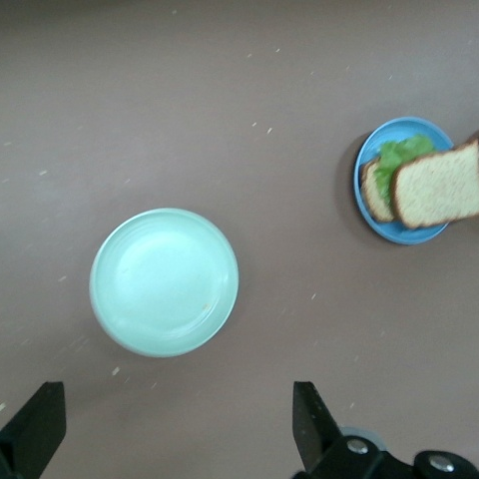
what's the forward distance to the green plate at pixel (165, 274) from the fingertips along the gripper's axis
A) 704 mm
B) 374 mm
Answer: B) 374 mm
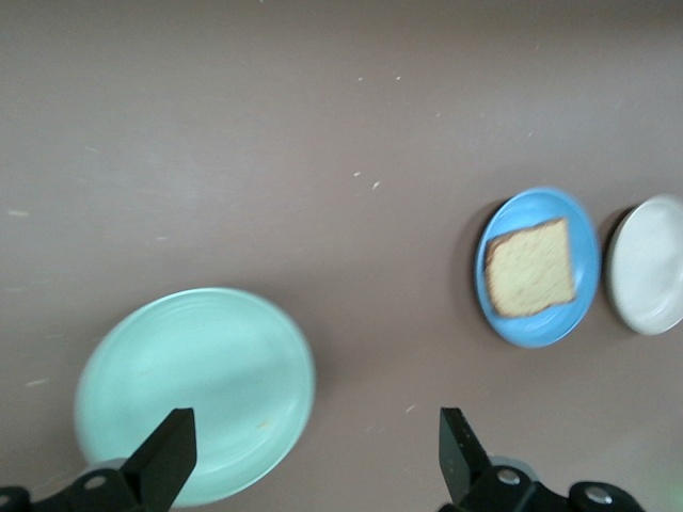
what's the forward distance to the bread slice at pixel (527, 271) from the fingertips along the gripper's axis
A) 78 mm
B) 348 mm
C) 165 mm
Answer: B) 348 mm
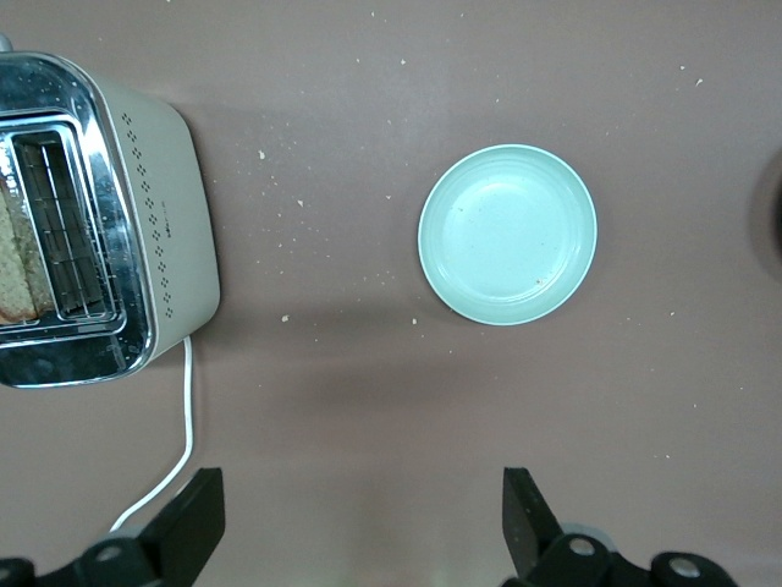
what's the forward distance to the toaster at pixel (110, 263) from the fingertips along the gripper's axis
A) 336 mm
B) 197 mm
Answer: B) 197 mm
